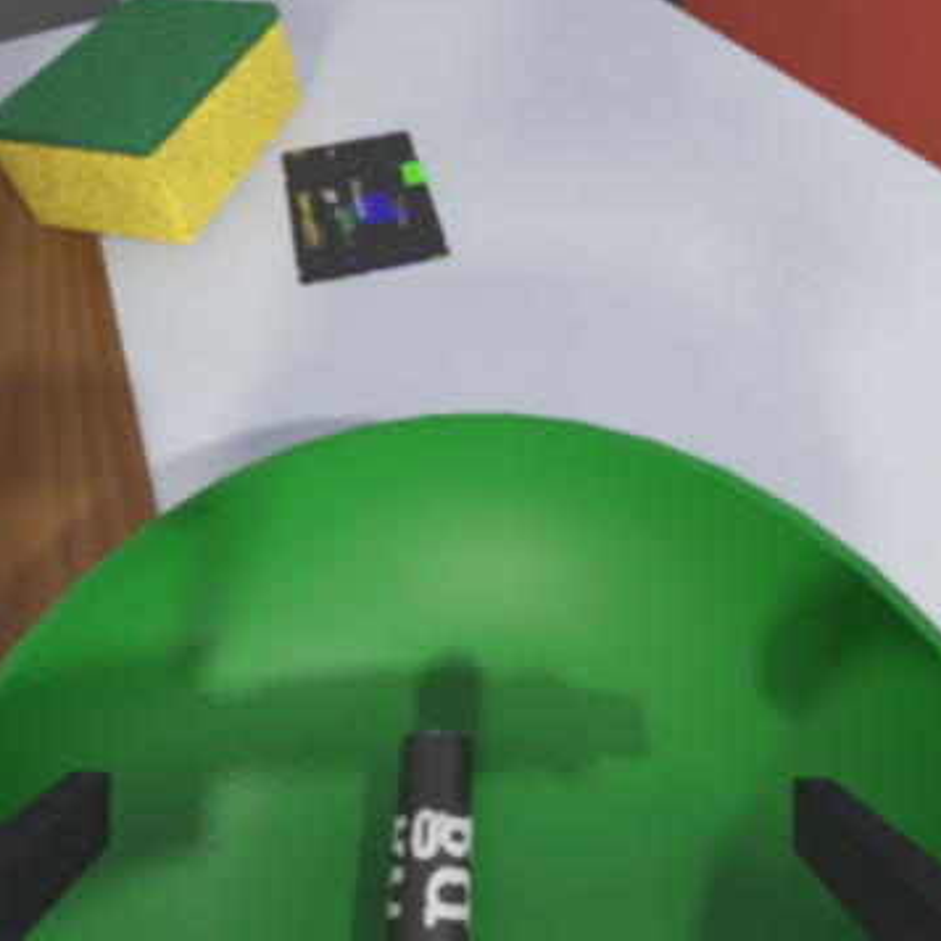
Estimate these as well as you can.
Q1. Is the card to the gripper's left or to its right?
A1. left

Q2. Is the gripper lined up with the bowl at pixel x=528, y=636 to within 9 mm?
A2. no

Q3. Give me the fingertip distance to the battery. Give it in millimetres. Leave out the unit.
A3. 23

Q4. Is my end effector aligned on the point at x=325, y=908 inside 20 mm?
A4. no

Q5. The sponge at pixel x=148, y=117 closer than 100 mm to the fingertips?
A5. no

